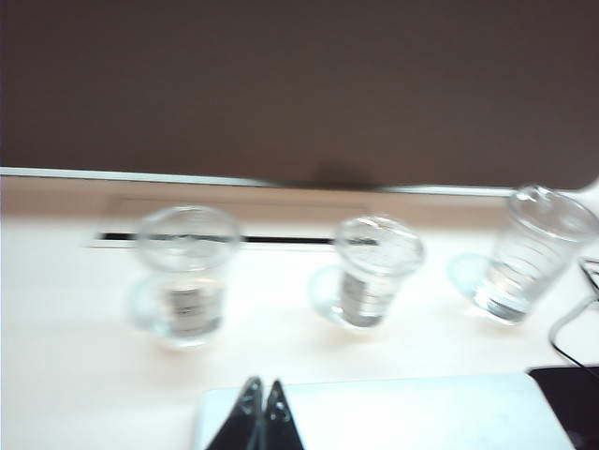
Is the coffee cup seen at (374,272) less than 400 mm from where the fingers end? Yep
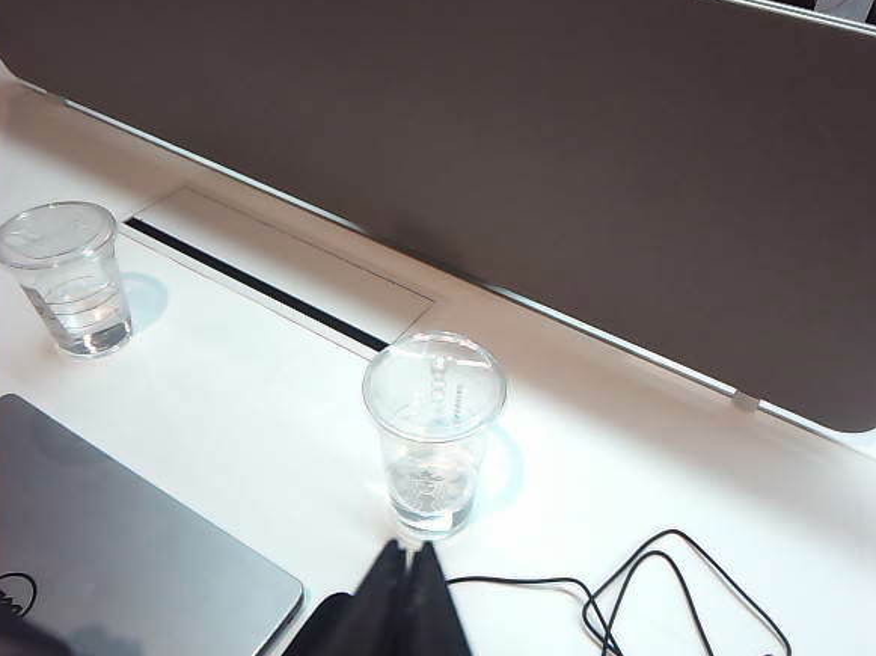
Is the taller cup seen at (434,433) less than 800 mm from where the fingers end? Yep
